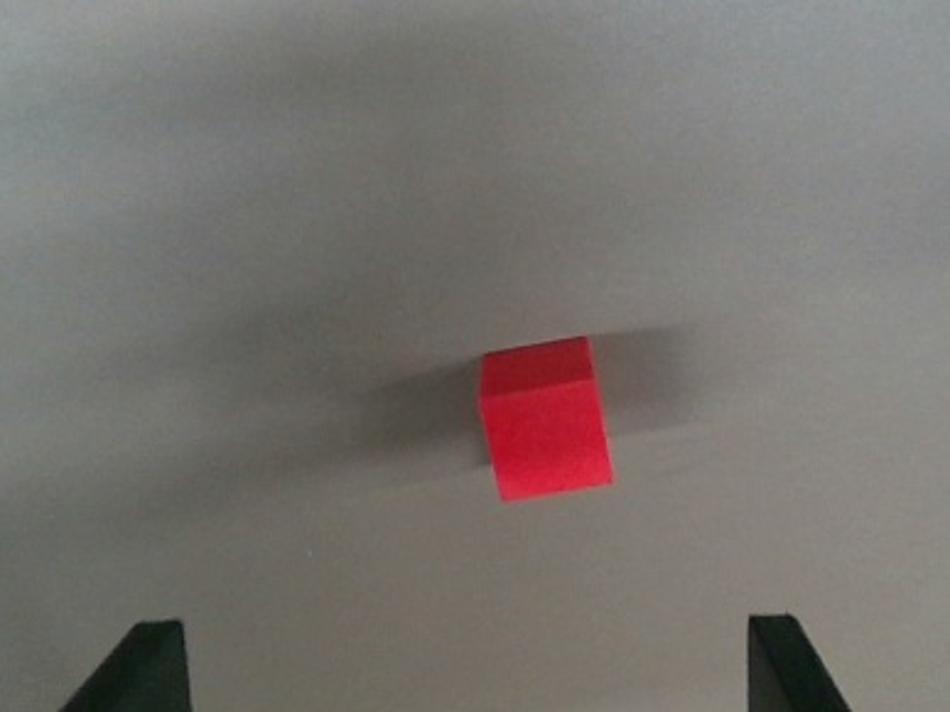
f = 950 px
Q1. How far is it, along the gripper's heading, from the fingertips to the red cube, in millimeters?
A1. Around 117 millimeters

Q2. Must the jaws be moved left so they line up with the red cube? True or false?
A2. False

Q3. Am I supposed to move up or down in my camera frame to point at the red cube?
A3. Up

